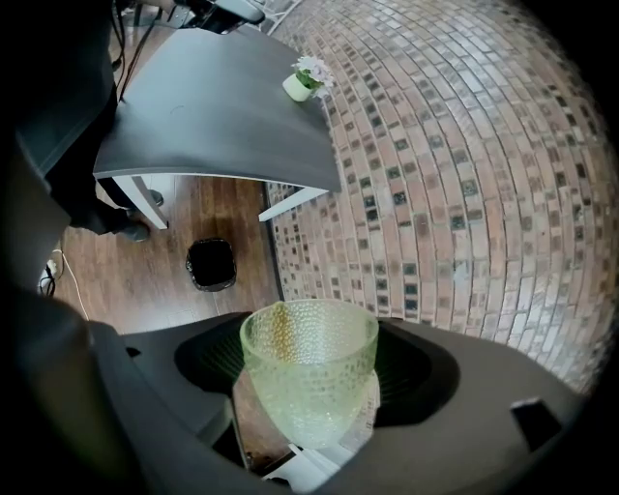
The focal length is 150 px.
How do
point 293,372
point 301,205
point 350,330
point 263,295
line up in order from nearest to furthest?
point 293,372 → point 350,330 → point 301,205 → point 263,295

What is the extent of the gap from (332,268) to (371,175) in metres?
0.479

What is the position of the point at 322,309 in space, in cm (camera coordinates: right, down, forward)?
(0.9, 4.8, 10.0)

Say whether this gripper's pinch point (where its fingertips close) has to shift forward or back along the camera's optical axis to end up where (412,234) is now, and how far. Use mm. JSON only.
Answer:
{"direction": "forward", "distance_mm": 351}

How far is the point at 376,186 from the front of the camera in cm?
52.7

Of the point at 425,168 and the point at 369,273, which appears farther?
the point at 369,273

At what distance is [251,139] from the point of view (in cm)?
35.9

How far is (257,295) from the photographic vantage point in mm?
1103

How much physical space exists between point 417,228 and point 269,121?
0.632m

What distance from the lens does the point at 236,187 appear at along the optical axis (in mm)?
1102

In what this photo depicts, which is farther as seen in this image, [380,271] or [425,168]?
[380,271]

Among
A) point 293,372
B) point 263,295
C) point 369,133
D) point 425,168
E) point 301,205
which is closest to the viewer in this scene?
point 293,372

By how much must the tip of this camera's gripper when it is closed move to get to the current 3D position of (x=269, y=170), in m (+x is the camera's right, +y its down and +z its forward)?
(-0.110, -0.267, 0.286)

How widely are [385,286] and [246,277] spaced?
961 millimetres

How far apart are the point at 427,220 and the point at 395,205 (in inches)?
5.02

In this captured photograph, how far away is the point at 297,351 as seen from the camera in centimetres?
9.7

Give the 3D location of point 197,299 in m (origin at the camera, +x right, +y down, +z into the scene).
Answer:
(-0.773, 0.386, 0.831)

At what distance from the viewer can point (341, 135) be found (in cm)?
59.3

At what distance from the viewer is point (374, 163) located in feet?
1.687

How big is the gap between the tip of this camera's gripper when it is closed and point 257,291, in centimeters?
113.1

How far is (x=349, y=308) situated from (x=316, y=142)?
67.3 centimetres

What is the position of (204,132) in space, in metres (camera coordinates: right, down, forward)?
(-0.265, -0.281, 0.268)

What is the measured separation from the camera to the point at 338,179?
63.7 cm

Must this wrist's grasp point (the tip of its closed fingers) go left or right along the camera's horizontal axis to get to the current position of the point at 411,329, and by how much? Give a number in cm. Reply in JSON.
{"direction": "right", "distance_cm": 5.6}

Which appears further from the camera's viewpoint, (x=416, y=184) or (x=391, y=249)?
(x=391, y=249)

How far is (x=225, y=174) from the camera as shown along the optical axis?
1.074 feet

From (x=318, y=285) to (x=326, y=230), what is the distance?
13.09 inches
